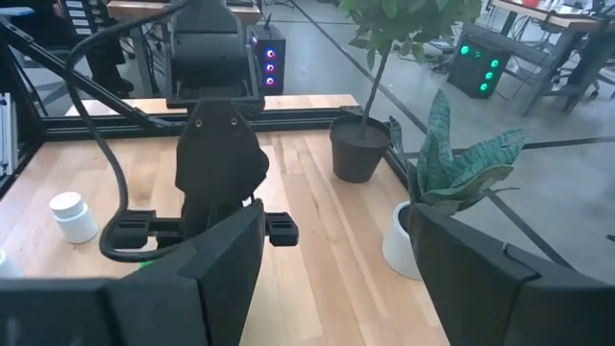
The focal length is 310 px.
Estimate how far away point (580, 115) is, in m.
3.065
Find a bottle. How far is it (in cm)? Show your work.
Pixel: (73, 216)
Endpoints: (61, 194), (86, 240)
Size in the image = sqrt((86 - 61)^2 + (240 - 194)^2) = 52 px
Real size ≈ 7.7 cm
Depth = focal length * real size / size in the image = 310 * 7.7 / 52 = 45.9 cm
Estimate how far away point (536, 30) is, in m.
3.058
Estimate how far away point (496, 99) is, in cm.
319.1
